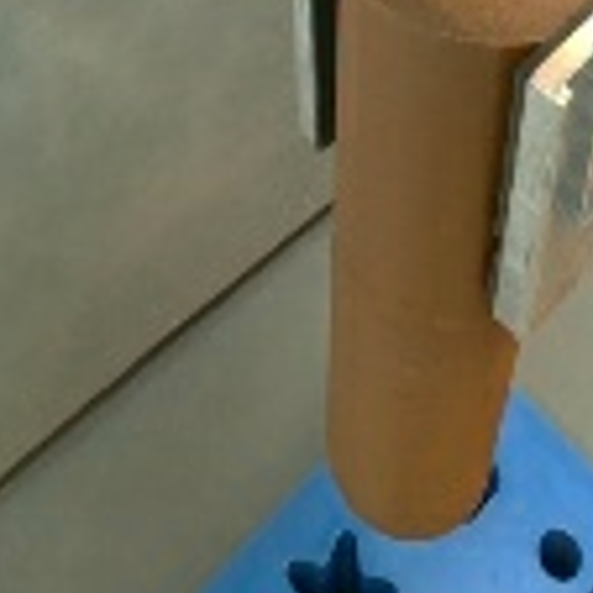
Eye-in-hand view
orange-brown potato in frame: False.
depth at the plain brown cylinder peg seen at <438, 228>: 13cm.
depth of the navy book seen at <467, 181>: Not in frame.
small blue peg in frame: False.
